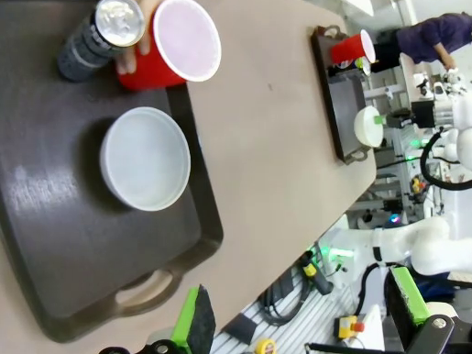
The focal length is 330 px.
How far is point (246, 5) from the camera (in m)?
0.623
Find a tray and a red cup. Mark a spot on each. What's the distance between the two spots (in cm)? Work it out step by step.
Tray: at (79, 247), depth ≈ 29.9 cm
Red cup: at (358, 46), depth ≈ 88.0 cm
Difference in the image plane ≈ 58.9 cm
Depth difference = 88.0 - 29.9 = 58.1 cm
Straight-line distance = √(difference in the image plane² + depth difference²) = √(58.9² + 58.1²) = 82.7 cm
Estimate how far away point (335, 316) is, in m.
1.089
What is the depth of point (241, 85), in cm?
57.9
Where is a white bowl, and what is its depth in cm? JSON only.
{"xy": [144, 149], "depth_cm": 36.9}
